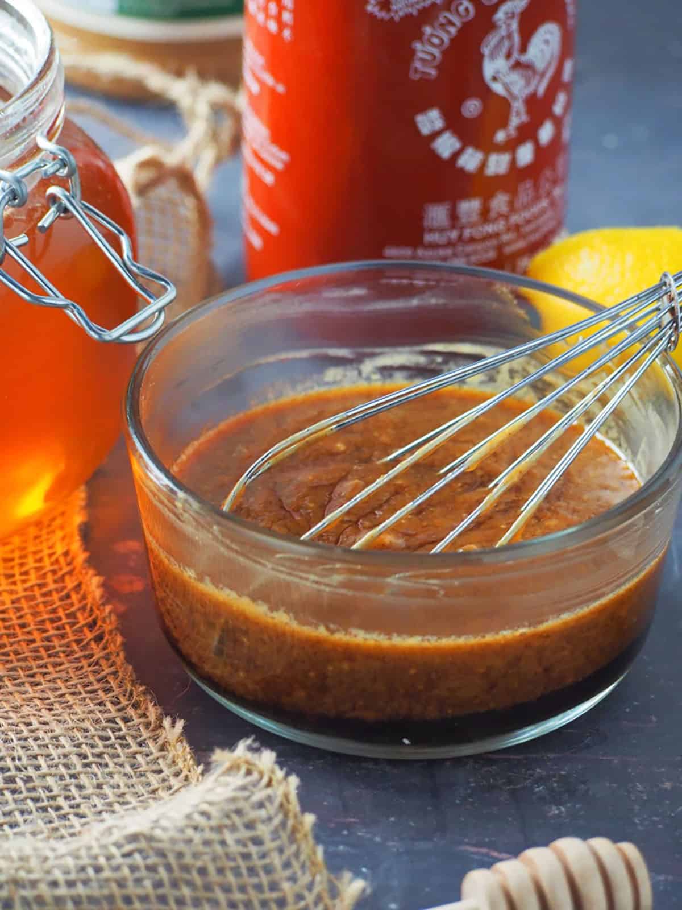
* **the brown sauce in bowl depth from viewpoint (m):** 0.411
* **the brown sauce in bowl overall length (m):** 0.105
